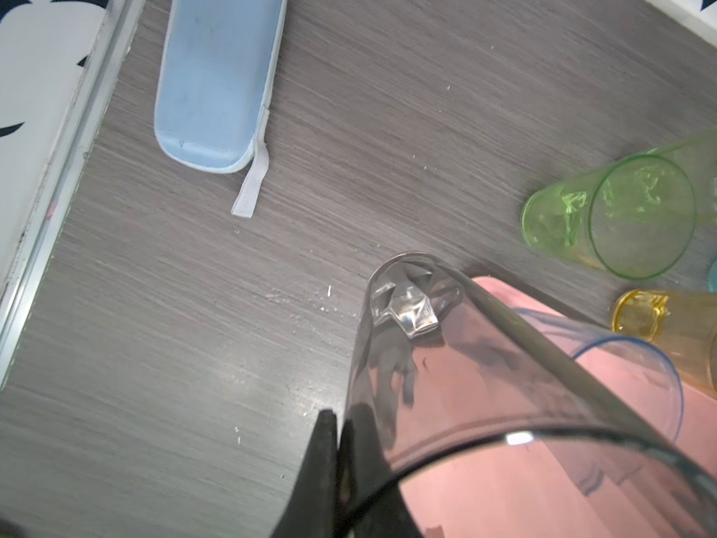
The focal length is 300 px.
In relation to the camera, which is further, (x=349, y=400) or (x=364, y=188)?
(x=364, y=188)

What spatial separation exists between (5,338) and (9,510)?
154 mm

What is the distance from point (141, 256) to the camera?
0.882ft

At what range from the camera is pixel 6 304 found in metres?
0.301

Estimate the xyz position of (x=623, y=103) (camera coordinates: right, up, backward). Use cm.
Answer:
(26.3, 15.5, -30.8)

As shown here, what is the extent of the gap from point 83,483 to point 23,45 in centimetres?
37.4

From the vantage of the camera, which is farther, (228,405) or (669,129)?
(669,129)

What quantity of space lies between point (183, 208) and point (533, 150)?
0.341 metres

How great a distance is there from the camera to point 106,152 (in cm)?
25.4

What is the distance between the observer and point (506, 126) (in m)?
0.296

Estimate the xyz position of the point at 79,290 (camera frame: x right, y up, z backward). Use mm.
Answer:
(-259, -18, -266)

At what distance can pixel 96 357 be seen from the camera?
27.5 centimetres

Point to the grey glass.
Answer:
(483, 382)

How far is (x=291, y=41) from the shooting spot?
26.1 centimetres

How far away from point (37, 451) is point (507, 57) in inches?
22.49

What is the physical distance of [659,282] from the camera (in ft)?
1.105

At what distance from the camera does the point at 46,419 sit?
0.276m

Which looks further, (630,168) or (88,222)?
(88,222)
